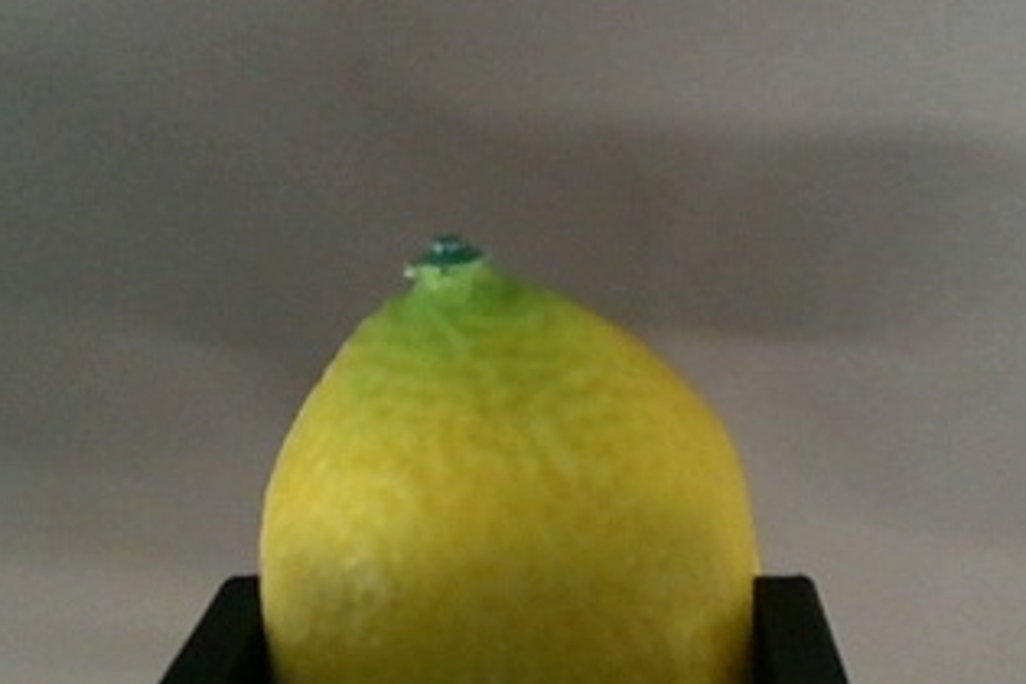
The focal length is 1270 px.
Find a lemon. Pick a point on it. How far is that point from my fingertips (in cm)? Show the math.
Where the fingertips would meet: pixel (521, 623), depth ≈ 16.4 cm
Lemon: pixel (506, 503), depth ≈ 12.9 cm
Ahead = object depth - fingertip depth = 12.9 - 16.4 = -3.5 cm
Right of the fingertips ≈ 0.1 cm
Down from the fingertips ≈ -2.5 cm
Distance = √(ahead² + right² + down²) = √((-3.5)² + 0.1² + (-2.5)²) = 4.3 cm
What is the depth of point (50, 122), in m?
0.225
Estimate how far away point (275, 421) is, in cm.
25.2
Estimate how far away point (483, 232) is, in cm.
22.3
